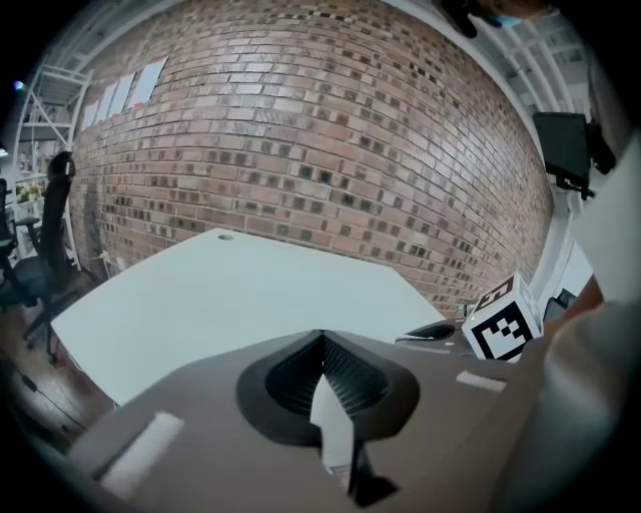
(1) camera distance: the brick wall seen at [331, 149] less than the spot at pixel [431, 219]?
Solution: yes
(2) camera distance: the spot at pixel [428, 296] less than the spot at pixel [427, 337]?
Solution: no
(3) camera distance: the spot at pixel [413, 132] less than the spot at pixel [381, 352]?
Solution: no
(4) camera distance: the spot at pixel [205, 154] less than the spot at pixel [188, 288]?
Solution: no
